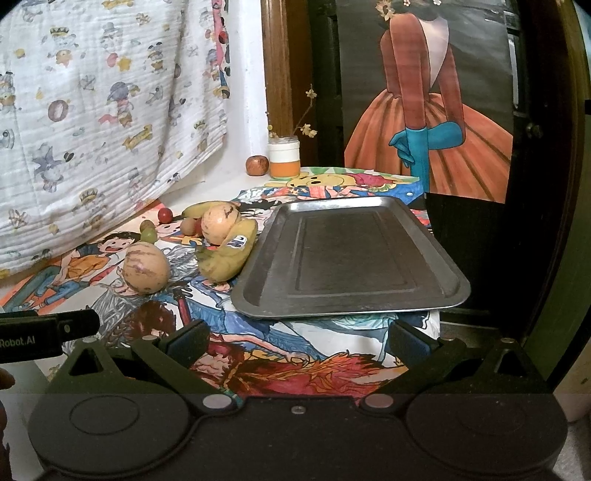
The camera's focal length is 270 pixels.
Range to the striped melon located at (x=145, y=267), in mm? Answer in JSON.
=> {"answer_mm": 231}
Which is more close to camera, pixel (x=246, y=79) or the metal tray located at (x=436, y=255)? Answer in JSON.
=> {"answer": "metal tray located at (x=436, y=255)"}
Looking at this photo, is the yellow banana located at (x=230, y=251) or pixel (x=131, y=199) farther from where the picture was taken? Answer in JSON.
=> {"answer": "pixel (x=131, y=199)"}
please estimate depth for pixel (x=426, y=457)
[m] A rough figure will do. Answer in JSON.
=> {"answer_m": 0.04}
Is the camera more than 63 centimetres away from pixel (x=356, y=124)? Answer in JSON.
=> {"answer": true}
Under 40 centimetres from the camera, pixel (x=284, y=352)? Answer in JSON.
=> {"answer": true}
